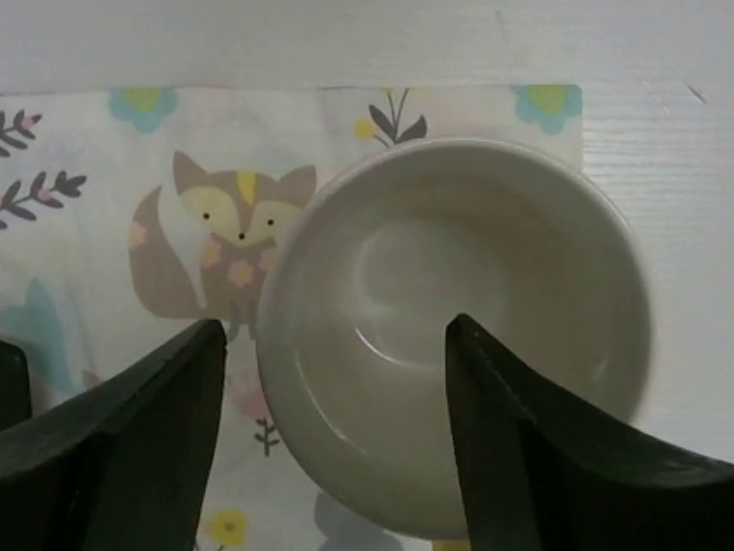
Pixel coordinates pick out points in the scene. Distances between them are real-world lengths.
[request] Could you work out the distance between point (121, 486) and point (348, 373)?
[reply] around 83 millimeters
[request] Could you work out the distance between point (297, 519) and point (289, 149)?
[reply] around 127 millimeters
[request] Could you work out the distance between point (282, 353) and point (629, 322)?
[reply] around 72 millimeters
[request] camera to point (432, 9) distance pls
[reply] around 231 millimeters
